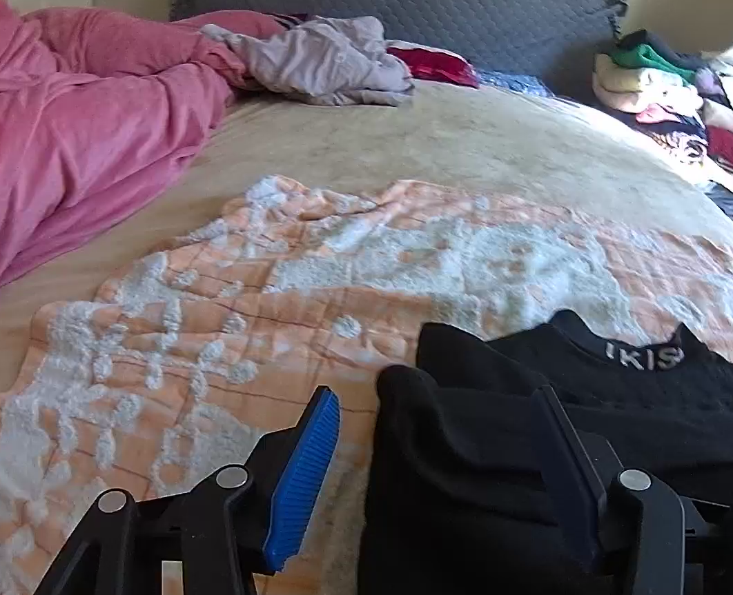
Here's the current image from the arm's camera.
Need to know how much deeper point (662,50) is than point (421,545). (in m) 1.021 m
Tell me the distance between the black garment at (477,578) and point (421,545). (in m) 0.031 m
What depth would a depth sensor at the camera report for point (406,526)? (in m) 0.183 m
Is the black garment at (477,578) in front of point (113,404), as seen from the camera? yes
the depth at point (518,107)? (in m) 1.177 m
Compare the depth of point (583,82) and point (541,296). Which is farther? point (583,82)
